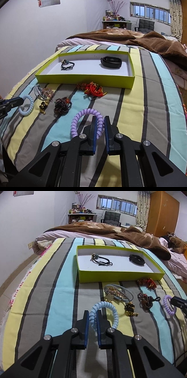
Query: i need the depth for the lime-green box lid located at (86, 79)
Result: Around 19.4 cm
Query: Checking: how far is the lime-green box lid located at (86, 79) from the spot at (140, 64)?
Result: Around 19.7 cm
Query: I'd like to know which is nearer the camera: the spot at (54, 32) or the spot at (101, 141).
Result: The spot at (101, 141)
Query: Which is nearer to the camera, would you say: the spot at (40, 89) or the spot at (152, 43)?
Result: The spot at (40, 89)
Query: What's the range from the camera to the spot at (140, 64)?
Result: Around 25.8 cm
Query: Check whether the distance from the camera to the spot at (66, 54) is below 43 cm. Reply YES or NO.
Result: YES
Query: How far does the spot at (165, 106) lie from the point of view of this shot?
Result: Around 13.5 cm
